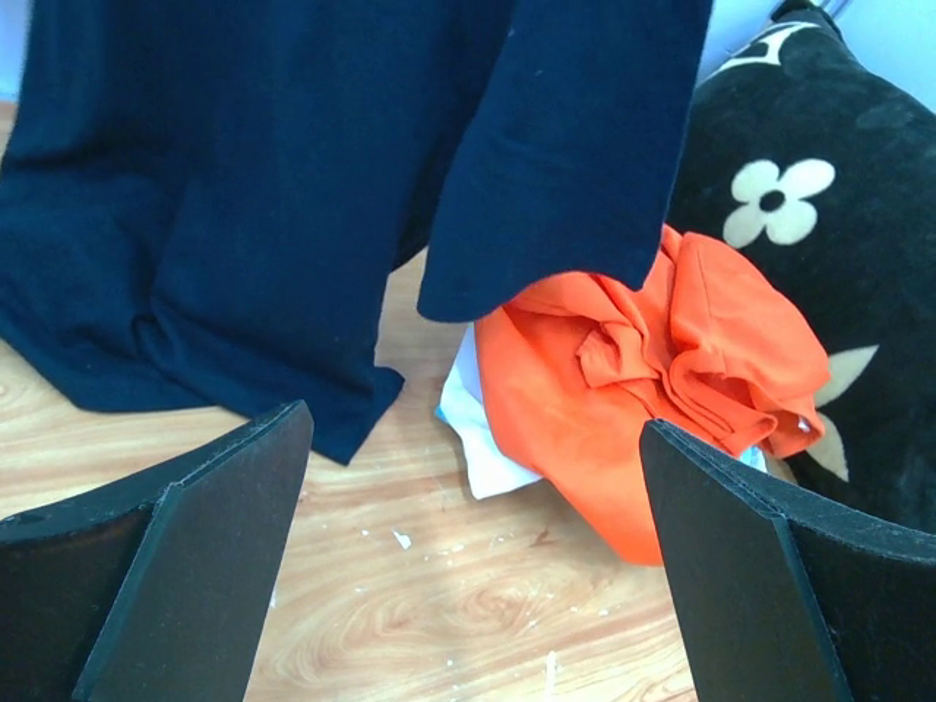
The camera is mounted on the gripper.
- Is the orange cloth at (x=707, y=351) inside 50 cm of the manipulator's finger tips?
- Yes
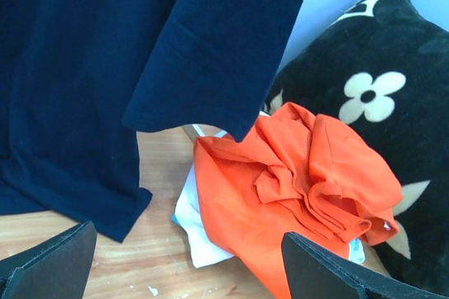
- Is the navy shirt at (x=41, y=86) inside 60 cm of the manipulator's finger tips?
- Yes
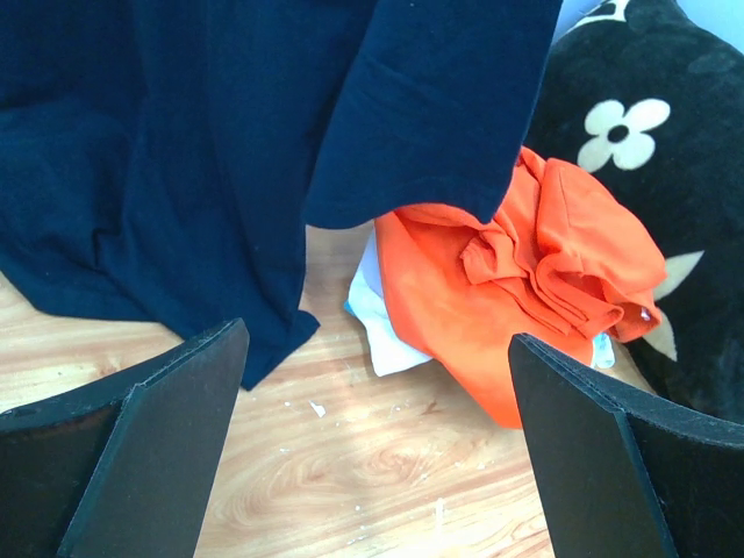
- Is the orange cloth at (x=564, y=267) inside 60 cm of the manipulator's finger tips?
- Yes
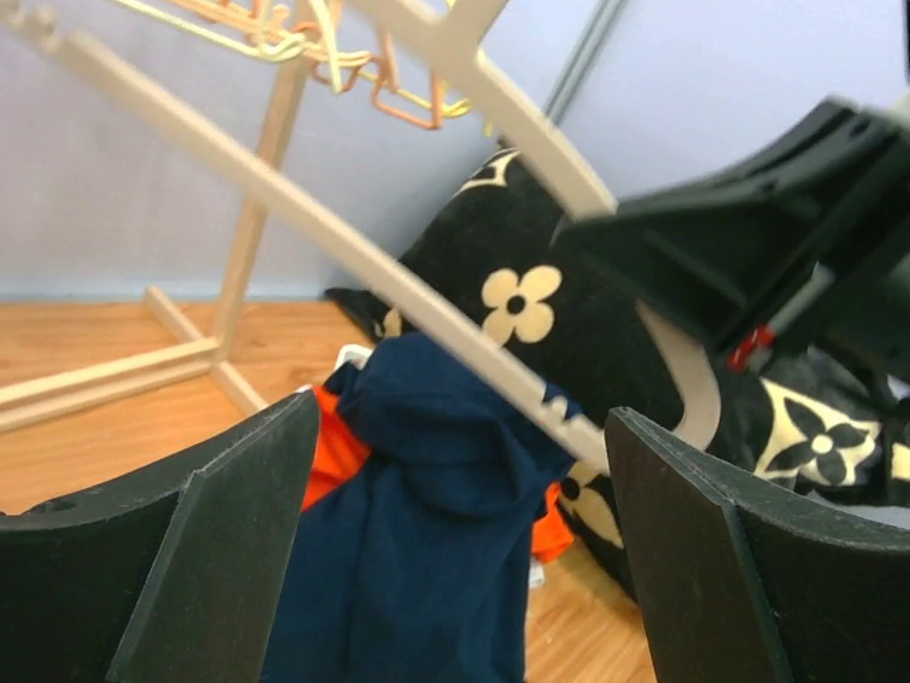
- Is the orange cloth at (x=339, y=458) inside 13 cm of the manipulator's finger tips?
- No
